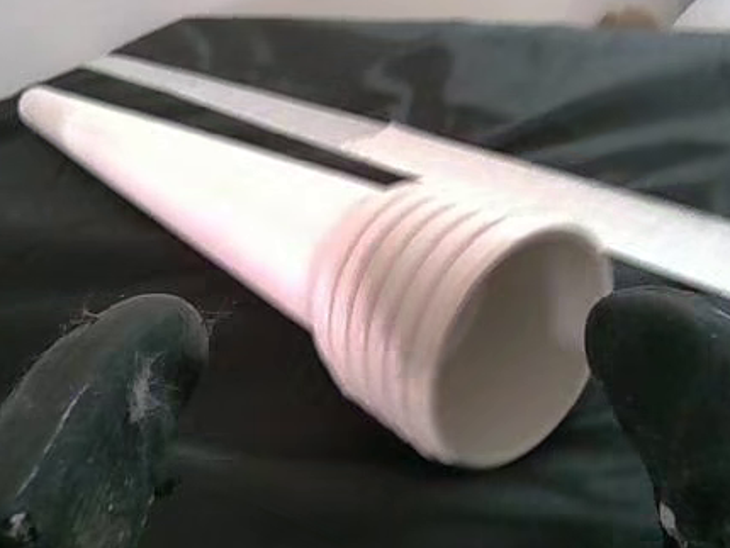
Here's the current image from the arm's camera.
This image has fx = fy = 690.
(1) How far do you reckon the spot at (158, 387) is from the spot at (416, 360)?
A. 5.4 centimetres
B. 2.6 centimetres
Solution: A.
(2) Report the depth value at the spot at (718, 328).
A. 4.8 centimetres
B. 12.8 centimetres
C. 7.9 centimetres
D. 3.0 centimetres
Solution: C.
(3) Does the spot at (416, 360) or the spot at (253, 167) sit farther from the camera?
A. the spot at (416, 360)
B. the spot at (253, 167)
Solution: B.
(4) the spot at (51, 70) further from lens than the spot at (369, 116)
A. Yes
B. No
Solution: A.
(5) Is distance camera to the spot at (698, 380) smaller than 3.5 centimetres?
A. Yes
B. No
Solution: B.
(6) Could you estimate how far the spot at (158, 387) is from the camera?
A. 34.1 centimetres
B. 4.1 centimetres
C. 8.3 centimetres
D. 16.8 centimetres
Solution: C.
